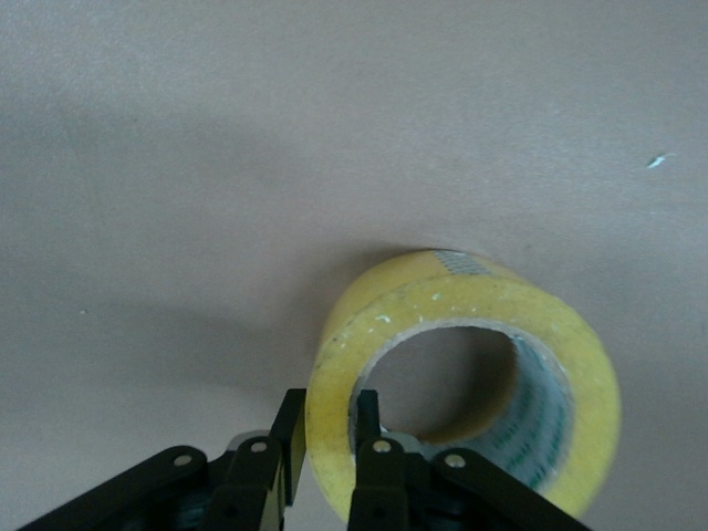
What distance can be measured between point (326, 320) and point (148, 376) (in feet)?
0.27

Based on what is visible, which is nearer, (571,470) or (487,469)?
(487,469)

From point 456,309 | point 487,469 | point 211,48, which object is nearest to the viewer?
point 487,469

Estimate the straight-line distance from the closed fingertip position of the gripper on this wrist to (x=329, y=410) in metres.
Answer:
0.03

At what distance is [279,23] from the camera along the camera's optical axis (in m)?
0.16

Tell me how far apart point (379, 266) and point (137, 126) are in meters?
0.11

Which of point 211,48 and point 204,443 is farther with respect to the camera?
point 204,443

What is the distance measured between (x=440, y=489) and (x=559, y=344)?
6.3 centimetres

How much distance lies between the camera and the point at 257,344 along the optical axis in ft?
0.61

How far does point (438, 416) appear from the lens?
7.62 inches

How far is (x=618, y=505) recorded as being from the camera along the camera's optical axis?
220mm

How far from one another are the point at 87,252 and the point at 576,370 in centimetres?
18.8

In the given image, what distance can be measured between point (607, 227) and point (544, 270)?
3.2 cm

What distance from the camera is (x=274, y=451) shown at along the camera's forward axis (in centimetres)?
11.6

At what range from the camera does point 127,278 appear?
0.17 m

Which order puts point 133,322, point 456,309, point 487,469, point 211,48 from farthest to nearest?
point 133,322
point 211,48
point 456,309
point 487,469

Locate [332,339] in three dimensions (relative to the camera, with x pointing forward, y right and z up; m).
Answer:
(0.139, -0.008, -0.022)

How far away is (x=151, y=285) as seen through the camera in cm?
17.7

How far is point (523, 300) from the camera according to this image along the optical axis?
135 millimetres

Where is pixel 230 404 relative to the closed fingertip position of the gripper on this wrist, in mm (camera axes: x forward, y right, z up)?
(29, -47, 2)

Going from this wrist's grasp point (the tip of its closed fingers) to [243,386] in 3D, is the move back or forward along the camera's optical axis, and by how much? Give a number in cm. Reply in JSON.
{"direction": "forward", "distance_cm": 2.7}

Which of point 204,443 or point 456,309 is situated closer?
point 456,309

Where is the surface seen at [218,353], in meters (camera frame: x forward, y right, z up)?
(0.187, -0.061, -0.036)

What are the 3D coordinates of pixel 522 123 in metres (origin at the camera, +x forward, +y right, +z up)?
(0.170, 0.066, 0.058)

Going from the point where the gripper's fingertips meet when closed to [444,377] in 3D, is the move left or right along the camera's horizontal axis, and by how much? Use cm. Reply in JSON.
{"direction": "right", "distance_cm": 4.8}

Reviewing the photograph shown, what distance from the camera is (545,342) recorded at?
0.14 m

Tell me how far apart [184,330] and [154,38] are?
113 mm
